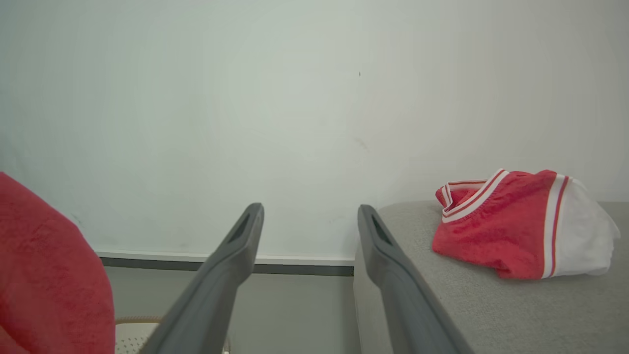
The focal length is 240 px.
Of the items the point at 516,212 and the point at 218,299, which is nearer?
the point at 218,299

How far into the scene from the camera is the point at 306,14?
49.6cm

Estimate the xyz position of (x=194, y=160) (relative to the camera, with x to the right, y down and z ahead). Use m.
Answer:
(-0.324, -0.098, 0.645)

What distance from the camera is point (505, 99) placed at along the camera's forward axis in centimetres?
53.7

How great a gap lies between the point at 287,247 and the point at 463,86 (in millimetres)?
631

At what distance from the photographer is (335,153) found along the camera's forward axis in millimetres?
617

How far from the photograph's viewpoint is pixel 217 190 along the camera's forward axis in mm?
680

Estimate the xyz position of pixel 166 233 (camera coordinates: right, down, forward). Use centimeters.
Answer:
(-46.8, 11.8, 75.2)

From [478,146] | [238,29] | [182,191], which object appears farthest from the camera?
[182,191]

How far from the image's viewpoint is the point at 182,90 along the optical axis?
571mm

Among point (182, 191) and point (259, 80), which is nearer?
point (259, 80)

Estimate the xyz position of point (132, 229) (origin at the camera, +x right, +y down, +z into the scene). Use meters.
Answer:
(-0.583, 0.107, 0.754)

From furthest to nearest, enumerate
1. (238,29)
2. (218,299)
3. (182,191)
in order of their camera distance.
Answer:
(182,191)
(238,29)
(218,299)

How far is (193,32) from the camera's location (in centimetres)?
51.8

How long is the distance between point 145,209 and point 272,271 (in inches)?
17.17

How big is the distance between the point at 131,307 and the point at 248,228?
826 millimetres

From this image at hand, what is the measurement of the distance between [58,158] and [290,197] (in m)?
0.688

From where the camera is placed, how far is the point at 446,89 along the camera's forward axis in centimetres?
53.9

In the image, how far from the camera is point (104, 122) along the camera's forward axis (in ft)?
2.008

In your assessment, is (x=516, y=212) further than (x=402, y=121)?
No

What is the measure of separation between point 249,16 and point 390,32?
0.303 m

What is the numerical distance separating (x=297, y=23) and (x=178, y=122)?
373mm

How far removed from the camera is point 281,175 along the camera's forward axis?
2.139 feet
